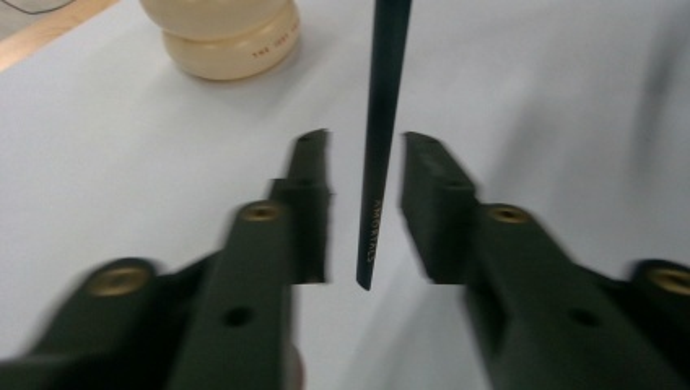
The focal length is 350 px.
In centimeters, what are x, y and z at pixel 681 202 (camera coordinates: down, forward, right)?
(0.4, 18.2, 17.4)

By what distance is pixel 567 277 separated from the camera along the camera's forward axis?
6.3cm

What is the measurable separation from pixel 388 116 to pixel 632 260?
6.19 inches

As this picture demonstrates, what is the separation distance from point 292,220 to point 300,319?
0.092m

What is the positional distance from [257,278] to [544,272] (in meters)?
0.052

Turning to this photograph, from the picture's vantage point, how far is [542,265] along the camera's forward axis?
0.065 metres

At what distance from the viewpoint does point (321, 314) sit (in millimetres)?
163

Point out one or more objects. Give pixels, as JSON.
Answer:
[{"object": "thin dark stick", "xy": [378, 147]}]

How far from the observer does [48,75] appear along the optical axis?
281mm

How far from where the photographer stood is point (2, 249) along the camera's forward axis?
0.195 metres

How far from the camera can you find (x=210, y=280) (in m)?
0.063

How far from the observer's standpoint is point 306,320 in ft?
0.532

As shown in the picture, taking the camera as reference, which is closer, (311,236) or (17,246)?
(311,236)

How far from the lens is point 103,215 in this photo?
203 millimetres

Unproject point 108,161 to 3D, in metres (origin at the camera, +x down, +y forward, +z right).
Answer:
(-0.022, 0.225, -0.152)

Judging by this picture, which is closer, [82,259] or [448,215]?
[448,215]

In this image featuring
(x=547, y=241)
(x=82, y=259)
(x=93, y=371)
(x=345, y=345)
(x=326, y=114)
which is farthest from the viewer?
(x=326, y=114)

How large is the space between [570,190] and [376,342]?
132 millimetres
